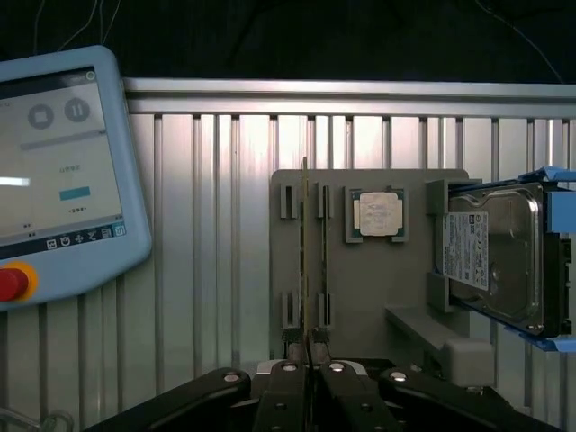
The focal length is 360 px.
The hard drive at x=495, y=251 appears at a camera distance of 26.4 centimetres.
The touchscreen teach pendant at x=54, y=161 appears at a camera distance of 33.2 centimetres.
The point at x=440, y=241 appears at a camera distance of 35.2 centimetres.
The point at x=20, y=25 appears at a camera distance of 118.7 centimetres.
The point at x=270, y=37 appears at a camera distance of 116.5 centimetres.
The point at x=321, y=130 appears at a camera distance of 37.3 centimetres.
